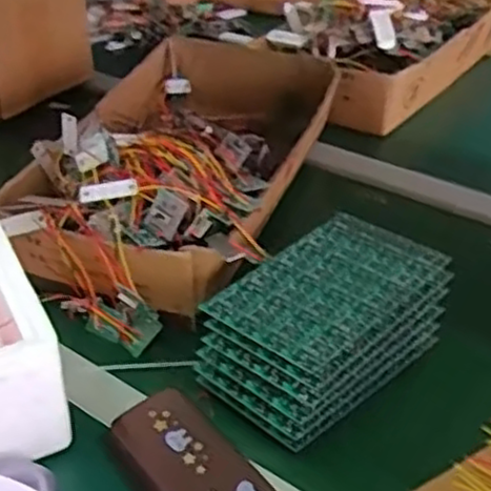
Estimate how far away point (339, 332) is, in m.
0.55
